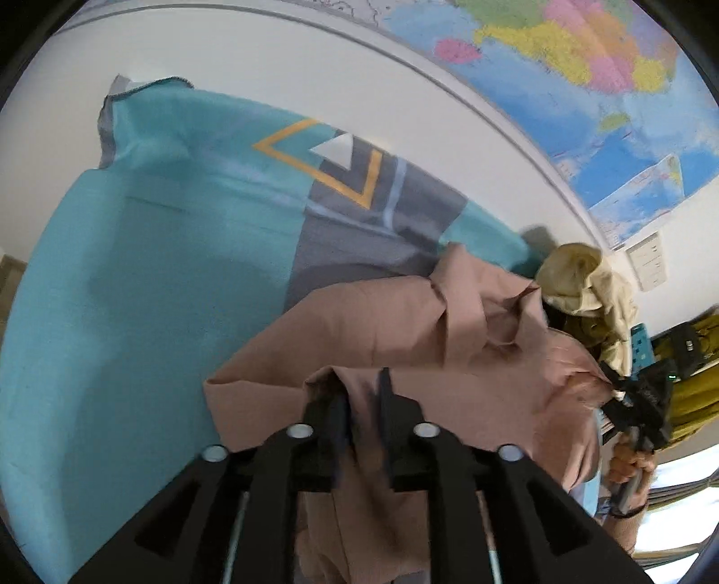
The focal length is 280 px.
From where the camera sits, does the spot at (125,360) lie nearer than the spot at (226,139)?
Options: Yes | No
Yes
From where the camera sits, does the spot at (307,340) lie nearer than the spot at (280,132)?
Options: No | Yes
Yes
From where the camera sits, does the spot at (131,394) lie nearer than the spot at (314,272)?
Options: Yes | No
Yes
